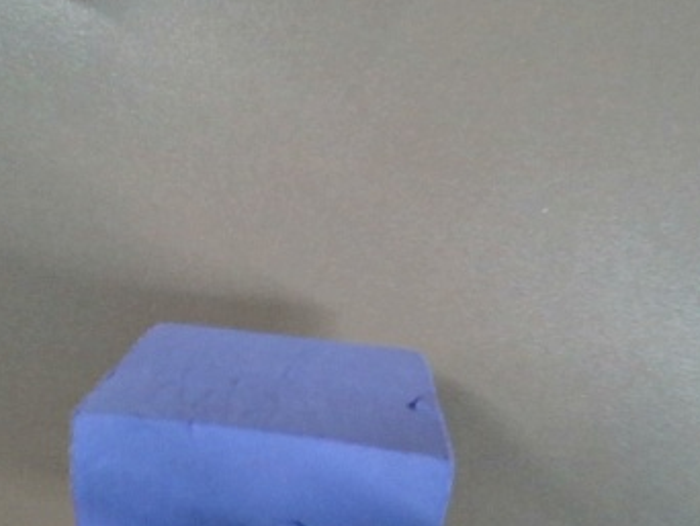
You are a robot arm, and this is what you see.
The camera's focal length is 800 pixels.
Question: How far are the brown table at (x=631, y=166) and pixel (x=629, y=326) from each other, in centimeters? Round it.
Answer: 4 centimeters.

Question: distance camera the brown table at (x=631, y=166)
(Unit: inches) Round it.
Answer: 8 inches.

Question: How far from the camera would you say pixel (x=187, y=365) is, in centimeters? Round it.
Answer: 14 centimeters.

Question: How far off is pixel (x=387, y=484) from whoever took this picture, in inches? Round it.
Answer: 5 inches.

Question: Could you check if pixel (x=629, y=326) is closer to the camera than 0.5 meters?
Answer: Yes.

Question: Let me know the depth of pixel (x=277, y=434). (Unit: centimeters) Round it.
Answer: 12 centimeters.

